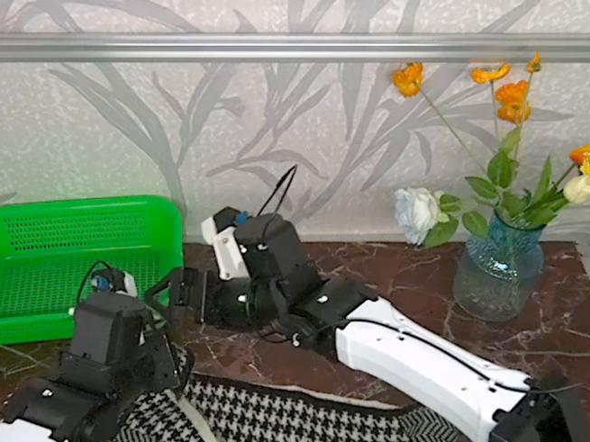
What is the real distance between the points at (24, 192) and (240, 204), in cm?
39.0
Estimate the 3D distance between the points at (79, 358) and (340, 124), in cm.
66.1
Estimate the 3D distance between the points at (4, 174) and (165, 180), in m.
0.279
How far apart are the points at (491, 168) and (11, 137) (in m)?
0.763
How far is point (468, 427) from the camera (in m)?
0.575
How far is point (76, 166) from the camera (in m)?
1.153
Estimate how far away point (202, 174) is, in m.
1.172
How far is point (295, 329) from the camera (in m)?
0.670
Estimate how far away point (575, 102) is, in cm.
106.3
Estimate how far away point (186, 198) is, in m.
1.212
